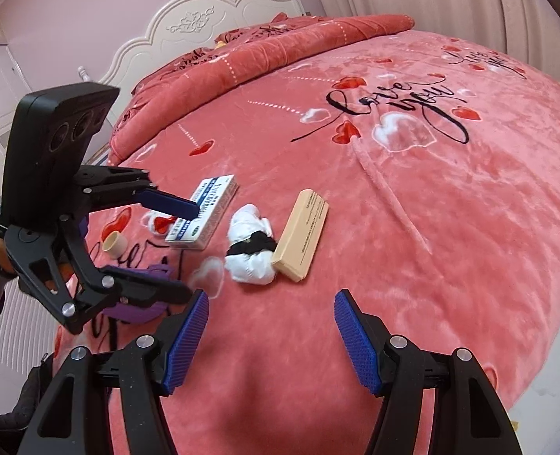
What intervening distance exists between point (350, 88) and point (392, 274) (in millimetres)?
433

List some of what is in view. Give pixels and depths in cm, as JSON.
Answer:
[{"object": "small beige tape roll", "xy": [115, 243], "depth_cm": 30.3}, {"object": "tissue", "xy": [249, 249], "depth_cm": 19.0}]

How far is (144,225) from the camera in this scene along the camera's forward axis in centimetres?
35.0

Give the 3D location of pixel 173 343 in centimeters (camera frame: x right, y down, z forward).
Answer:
(-3.7, 4.0, 7.2)

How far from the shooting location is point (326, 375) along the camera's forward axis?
0.142 m

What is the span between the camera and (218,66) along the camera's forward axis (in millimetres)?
667

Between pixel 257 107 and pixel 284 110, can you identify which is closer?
pixel 284 110

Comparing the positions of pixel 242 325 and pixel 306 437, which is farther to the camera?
pixel 242 325

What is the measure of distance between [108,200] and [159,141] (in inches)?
22.89

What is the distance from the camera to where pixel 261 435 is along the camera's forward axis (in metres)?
0.123

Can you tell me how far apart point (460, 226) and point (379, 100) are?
29.9 cm

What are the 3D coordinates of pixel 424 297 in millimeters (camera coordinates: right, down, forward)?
(111, 52, 155)

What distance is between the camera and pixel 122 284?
10.7cm

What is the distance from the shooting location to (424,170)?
0.764ft

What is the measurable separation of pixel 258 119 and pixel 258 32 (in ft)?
3.549

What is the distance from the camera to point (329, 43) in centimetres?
76.1

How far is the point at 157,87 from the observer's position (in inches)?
35.07

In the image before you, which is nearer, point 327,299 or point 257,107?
point 327,299
